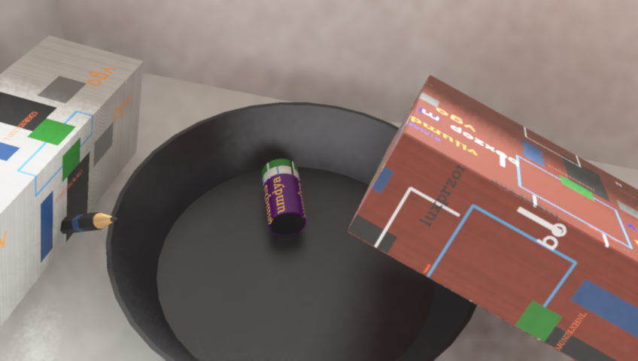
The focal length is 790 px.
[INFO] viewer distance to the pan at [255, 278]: 52.7 cm
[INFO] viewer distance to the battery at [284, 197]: 54.2 cm
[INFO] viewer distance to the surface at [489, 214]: 37.4 cm
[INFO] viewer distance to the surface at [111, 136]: 53.8 cm
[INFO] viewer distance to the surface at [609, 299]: 37.4 cm
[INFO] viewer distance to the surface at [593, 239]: 36.7 cm
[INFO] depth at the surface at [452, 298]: 50.0 cm
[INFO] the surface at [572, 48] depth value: 55.4 cm
